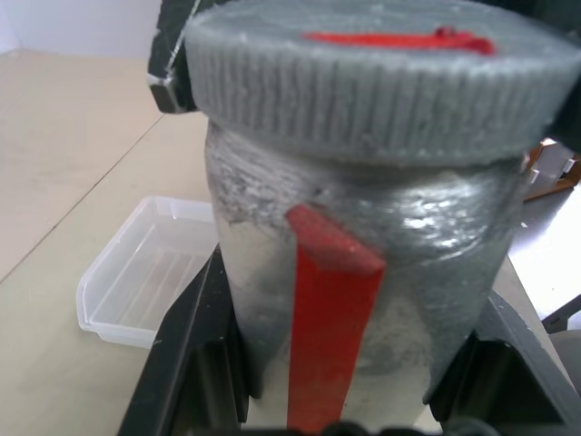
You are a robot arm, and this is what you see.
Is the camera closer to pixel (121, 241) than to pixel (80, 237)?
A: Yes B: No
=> A
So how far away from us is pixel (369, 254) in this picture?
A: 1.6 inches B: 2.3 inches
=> B
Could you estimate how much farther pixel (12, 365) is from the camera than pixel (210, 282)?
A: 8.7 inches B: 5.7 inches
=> B
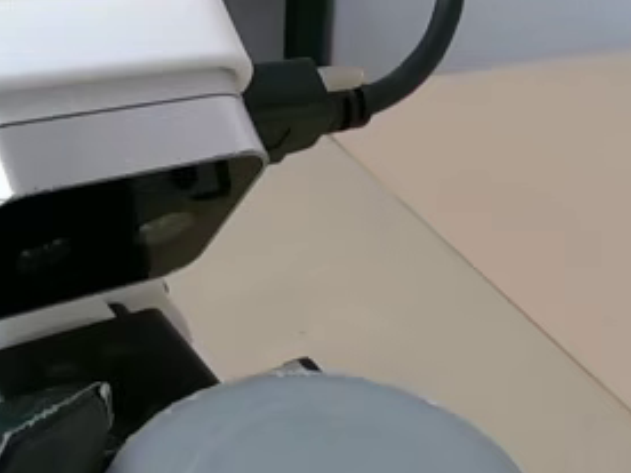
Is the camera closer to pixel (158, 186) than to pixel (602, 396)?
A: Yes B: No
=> A
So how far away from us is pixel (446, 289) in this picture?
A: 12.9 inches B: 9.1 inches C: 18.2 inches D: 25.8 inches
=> C
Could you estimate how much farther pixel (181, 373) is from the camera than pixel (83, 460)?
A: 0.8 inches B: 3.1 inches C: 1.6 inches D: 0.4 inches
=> B
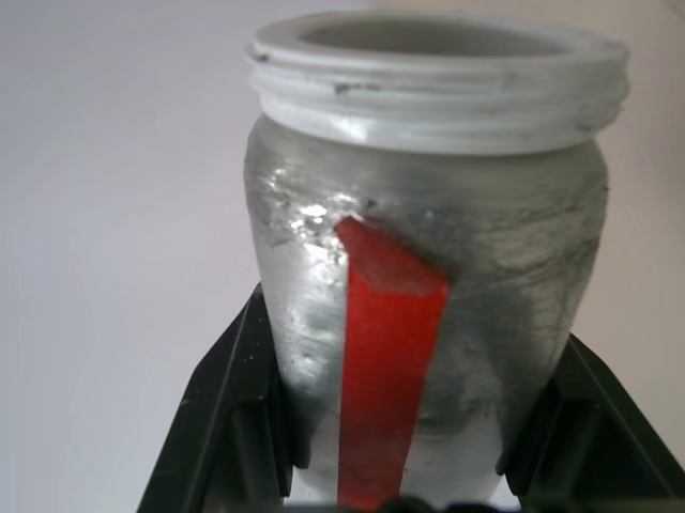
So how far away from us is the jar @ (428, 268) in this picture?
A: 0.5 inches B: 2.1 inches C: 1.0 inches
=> B
